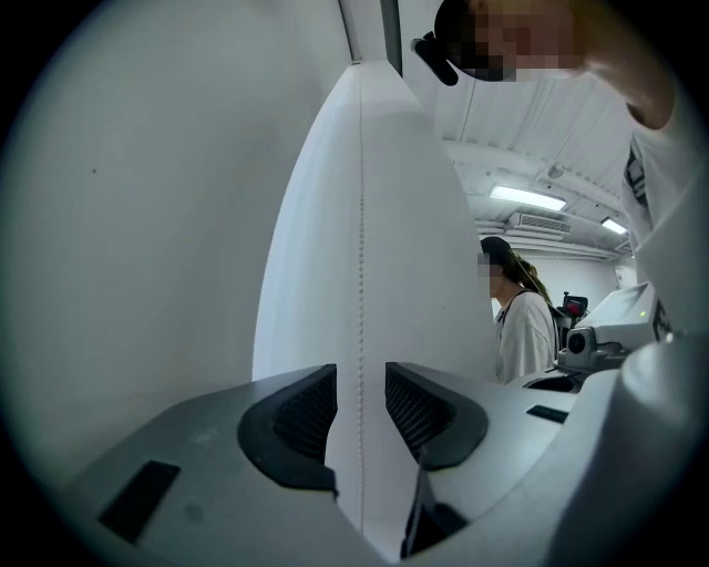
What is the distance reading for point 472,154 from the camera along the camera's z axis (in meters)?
1.088

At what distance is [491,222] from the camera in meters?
2.008

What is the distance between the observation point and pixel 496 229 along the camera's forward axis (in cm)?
198.5

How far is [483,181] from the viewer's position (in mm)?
1436

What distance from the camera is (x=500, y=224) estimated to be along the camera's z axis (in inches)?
77.93
